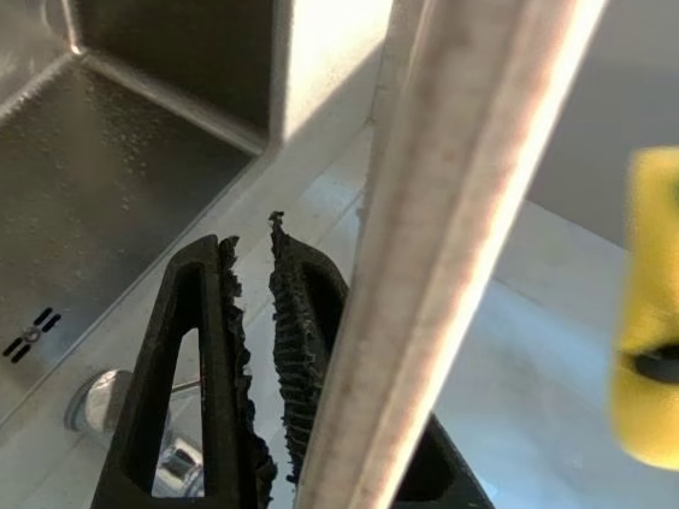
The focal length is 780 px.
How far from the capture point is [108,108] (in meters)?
0.654

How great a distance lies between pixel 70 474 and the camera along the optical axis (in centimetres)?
55.4

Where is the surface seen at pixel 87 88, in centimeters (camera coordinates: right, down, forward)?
(-22.3, -14.8, 66.1)

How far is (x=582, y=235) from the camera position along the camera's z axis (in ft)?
2.590

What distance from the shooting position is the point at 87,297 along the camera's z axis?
55.6cm

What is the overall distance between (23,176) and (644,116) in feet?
1.672

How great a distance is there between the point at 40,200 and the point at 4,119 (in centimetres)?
9.1

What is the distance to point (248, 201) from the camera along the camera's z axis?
642mm

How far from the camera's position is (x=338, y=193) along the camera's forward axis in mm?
753

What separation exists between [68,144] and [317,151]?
224 mm

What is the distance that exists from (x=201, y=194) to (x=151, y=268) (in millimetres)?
83

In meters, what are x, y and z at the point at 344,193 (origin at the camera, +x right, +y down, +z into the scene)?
(0.001, -0.058, 0.754)

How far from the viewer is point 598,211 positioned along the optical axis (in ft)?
2.536

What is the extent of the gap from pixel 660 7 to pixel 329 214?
0.302m

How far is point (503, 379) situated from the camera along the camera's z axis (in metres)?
0.685

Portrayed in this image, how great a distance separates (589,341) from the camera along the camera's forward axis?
718mm

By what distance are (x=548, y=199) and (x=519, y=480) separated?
28.6cm

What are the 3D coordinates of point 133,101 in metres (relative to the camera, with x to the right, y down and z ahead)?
(-0.182, -0.135, 0.664)
